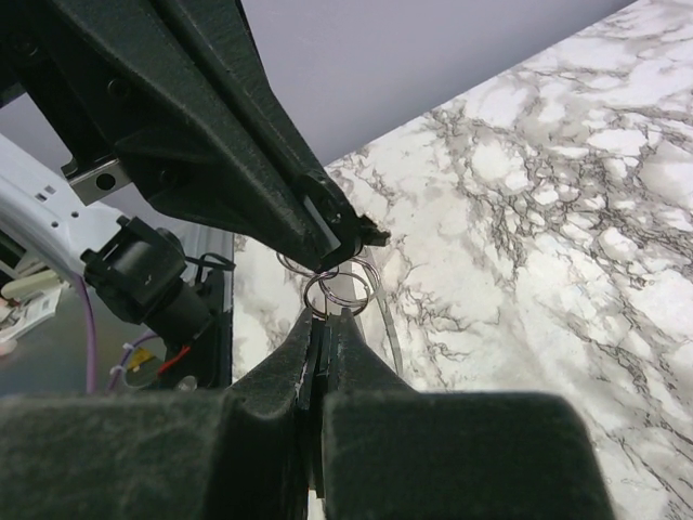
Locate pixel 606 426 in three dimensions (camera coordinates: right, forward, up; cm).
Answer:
(15.7, 25.7, -10.0)

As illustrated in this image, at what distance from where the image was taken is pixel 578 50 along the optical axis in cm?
58.0

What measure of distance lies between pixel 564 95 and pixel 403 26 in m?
0.25

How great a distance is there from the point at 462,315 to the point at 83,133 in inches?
11.75

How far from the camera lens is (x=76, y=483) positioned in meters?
0.03

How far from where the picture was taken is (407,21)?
612mm

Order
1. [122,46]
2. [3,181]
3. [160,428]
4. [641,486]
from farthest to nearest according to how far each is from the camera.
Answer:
[3,181] > [641,486] > [122,46] > [160,428]

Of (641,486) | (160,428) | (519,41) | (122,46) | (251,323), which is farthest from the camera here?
(519,41)

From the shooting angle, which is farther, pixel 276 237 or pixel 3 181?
pixel 3 181

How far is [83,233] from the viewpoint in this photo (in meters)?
0.39

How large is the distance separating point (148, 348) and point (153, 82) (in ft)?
1.61

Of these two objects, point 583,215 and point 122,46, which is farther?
point 583,215

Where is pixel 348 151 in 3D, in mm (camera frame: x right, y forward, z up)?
(-3, 707, 186)

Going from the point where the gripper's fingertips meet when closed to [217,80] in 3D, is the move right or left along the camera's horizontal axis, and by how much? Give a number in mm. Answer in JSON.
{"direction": "left", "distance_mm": 28}

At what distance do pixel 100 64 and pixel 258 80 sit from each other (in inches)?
1.92

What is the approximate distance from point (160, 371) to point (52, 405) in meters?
0.49

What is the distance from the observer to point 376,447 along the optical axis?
3.0 cm

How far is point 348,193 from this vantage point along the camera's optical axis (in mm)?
576

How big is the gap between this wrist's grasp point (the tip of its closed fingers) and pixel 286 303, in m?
0.33

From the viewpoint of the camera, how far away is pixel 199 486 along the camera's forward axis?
3.2 centimetres

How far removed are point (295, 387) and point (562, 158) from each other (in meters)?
0.45

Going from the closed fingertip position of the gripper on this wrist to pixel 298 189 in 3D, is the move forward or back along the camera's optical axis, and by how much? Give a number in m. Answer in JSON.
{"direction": "back", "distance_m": 0.045}

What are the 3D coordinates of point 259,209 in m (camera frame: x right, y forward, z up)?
(-0.023, 0.107, 0.013)

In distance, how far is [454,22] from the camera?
2.047 ft

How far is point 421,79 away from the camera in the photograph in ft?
2.18

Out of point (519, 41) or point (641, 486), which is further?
point (519, 41)

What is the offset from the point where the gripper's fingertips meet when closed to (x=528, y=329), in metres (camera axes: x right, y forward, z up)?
(0.143, 0.175, -0.032)
